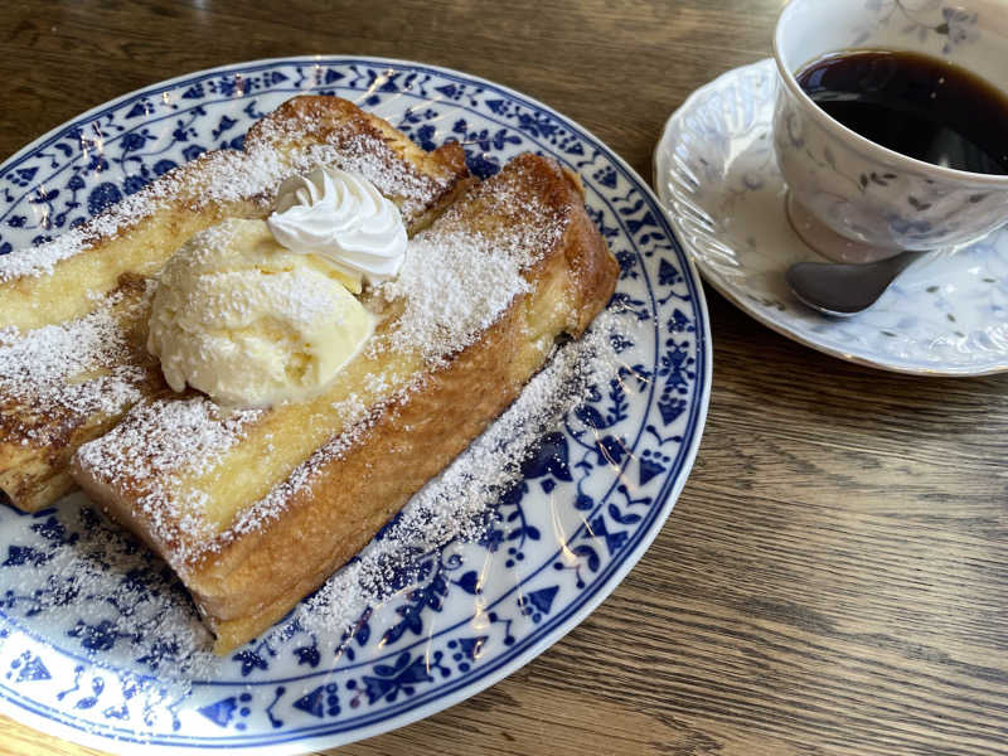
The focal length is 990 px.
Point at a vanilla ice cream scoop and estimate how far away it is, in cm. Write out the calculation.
Location: (253, 318)
Edges: (153, 303), (367, 338)
Size in pixels = √((367 − 153)² + (338 − 303)²) = 217 px
Physical size ≈ 5.8 cm
Depth = focal length × physical size / size in pixels = 990 × 5.8 / 217 = 26.5 cm
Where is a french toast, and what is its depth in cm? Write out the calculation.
Location: (371, 415)
Edges: (166, 558), (590, 222)
Size in pixels = √((590 − 166)² + (558 − 222)²) = 541 px
Physical size ≈ 14.6 cm
Depth = focal length × physical size / size in pixels = 990 × 14.6 / 541 = 26.7 cm
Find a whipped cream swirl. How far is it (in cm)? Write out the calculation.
Location: (340, 223)
Edges: (279, 192), (405, 256)
Size in pixels = √((405 − 279)² + (256 − 192)²) = 141 px
Physical size ≈ 4.0 cm
Depth = focal length × physical size / size in pixels = 990 × 4.0 / 141 = 28.1 cm
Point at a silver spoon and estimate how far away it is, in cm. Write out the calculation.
Location: (844, 282)
Edges: (793, 291), (925, 253)
Size in pixels = √((925 − 793)² + (291 − 253)²) = 137 px
Physical size ≈ 4.3 cm
Depth = focal length × physical size / size in pixels = 990 × 4.3 / 137 = 31.1 cm
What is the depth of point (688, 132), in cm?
35.4
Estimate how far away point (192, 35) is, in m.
0.404
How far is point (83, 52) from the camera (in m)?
0.392
